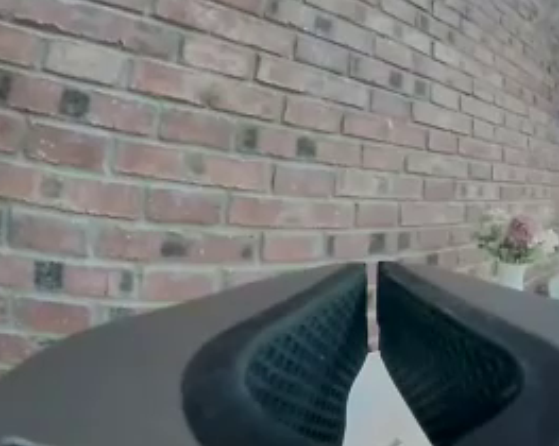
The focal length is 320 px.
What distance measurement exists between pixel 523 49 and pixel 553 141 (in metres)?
0.460

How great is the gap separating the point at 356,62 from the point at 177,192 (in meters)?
0.426

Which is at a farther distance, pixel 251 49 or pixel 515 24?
pixel 515 24

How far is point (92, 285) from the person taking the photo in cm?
49.5

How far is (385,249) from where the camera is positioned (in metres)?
0.706

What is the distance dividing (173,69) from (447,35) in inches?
28.47

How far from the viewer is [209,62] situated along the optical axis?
1.600 ft

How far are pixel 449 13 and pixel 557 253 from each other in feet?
4.011

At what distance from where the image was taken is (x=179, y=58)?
46.9cm

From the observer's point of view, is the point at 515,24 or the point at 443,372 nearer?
the point at 443,372

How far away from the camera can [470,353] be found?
0.067 metres

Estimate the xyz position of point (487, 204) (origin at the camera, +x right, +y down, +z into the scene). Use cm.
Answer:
(62.5, -2.0, 86.3)

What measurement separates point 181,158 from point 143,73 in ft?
0.465

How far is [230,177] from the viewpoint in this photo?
54.0cm

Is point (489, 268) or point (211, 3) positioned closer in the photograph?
point (211, 3)

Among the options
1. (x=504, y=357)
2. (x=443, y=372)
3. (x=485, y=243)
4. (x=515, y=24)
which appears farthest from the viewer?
(x=515, y=24)

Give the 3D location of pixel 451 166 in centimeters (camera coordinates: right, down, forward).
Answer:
(45.0, -12.9, 76.5)

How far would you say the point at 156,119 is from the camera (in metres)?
0.480

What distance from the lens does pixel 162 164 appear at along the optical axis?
0.498 meters

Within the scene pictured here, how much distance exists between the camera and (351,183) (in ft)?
2.096

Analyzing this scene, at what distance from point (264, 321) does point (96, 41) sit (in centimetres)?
51.7

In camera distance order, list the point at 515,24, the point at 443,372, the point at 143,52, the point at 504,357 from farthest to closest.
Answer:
the point at 515,24 → the point at 143,52 → the point at 443,372 → the point at 504,357

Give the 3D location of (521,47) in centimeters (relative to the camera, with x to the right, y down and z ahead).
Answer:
(92.8, -63.2, 87.3)
